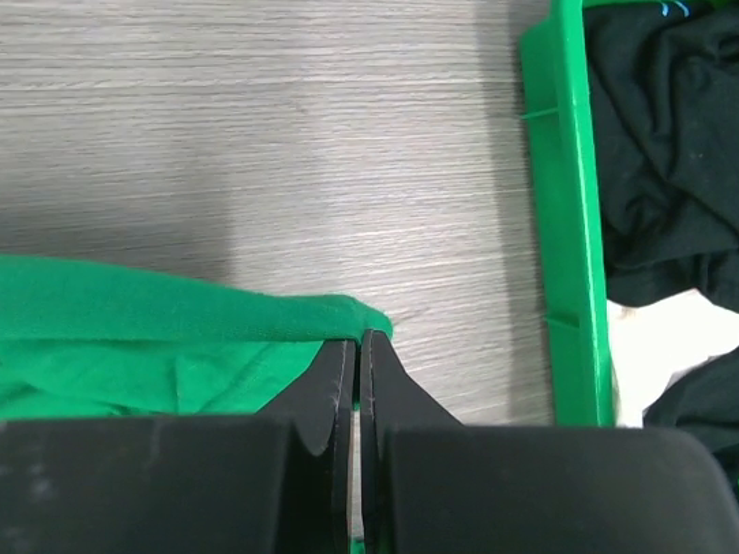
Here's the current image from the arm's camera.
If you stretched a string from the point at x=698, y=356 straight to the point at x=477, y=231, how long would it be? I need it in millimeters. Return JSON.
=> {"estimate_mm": 161}
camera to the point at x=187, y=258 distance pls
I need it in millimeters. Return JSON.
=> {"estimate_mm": 277}
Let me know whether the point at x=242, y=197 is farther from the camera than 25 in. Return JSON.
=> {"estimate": false}
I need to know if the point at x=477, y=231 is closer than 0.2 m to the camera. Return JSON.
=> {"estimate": false}
